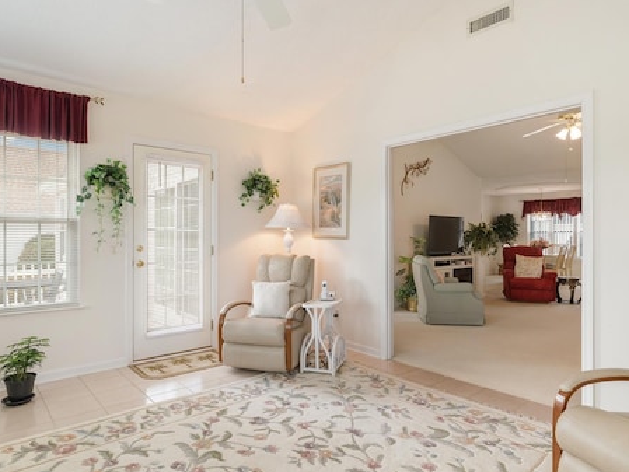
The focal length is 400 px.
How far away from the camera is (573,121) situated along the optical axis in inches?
183

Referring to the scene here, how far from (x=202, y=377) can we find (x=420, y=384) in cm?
188

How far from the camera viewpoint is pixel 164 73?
142 inches

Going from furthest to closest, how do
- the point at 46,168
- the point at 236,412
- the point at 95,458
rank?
the point at 46,168 → the point at 236,412 → the point at 95,458

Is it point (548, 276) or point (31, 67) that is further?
point (548, 276)

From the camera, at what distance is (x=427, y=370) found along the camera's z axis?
3.83 meters

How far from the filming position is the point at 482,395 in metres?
3.25

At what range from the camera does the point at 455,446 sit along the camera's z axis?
244cm

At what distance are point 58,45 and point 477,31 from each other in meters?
3.34

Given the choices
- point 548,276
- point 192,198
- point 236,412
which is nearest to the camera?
point 236,412

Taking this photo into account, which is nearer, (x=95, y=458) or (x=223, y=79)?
(x=95, y=458)

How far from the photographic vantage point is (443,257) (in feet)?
25.0

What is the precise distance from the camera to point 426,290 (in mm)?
6003

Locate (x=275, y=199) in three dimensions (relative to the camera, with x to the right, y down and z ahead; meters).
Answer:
(-0.50, -0.45, 4.97)

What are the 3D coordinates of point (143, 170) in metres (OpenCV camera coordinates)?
(-1.69, -0.65, 3.88)

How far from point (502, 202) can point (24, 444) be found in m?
10.7

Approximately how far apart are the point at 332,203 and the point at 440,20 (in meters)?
2.02

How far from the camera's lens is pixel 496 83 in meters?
3.33

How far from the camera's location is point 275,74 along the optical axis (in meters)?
3.95

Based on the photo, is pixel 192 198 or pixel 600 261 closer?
pixel 600 261

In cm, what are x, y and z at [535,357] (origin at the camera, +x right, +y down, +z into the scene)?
(224, 125, 429)

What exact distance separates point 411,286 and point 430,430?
14.5 ft

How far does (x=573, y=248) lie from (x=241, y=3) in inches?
320
